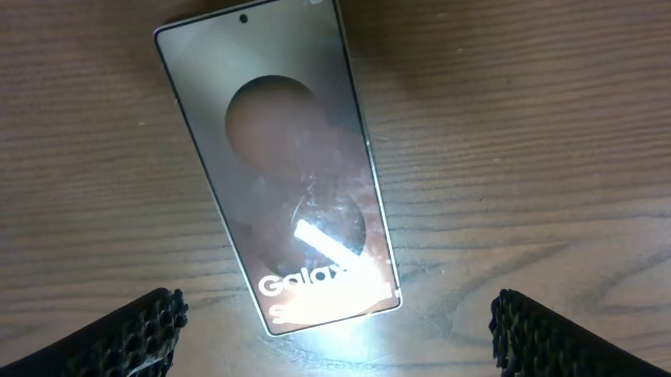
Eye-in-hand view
To face the phone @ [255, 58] head-on, the hand should translate 3.4 centimetres to the left and 5.9 centimetres up.
